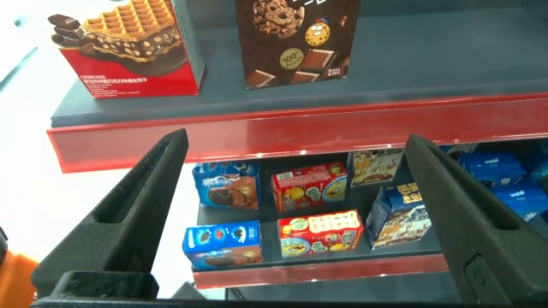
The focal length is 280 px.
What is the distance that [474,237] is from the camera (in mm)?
81

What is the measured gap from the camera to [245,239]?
446 millimetres

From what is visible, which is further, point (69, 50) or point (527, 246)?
point (69, 50)

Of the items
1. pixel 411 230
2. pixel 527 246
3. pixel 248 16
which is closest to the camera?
pixel 527 246

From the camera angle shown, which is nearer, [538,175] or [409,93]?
[409,93]

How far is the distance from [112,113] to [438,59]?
28.3cm

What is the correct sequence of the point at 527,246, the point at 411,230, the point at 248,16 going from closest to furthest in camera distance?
the point at 527,246 < the point at 248,16 < the point at 411,230

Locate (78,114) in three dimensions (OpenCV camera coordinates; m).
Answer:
(-0.150, -0.033, 0.213)

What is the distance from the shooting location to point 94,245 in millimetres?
71

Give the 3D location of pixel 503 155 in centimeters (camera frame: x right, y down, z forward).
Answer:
(40.9, -0.4, 49.1)

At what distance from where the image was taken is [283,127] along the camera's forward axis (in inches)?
8.65

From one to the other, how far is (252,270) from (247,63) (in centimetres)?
38.4

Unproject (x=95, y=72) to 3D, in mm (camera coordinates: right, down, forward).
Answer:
(-133, -64, 208)

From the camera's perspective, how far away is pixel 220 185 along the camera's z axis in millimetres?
534

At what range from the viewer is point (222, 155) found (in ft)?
0.740

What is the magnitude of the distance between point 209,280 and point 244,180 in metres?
0.188

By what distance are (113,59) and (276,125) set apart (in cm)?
12.9

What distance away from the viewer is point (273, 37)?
0.663ft

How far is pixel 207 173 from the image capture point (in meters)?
0.518

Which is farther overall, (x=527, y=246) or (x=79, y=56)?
(x=79, y=56)

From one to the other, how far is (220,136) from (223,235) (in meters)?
0.276

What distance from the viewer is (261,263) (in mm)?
485
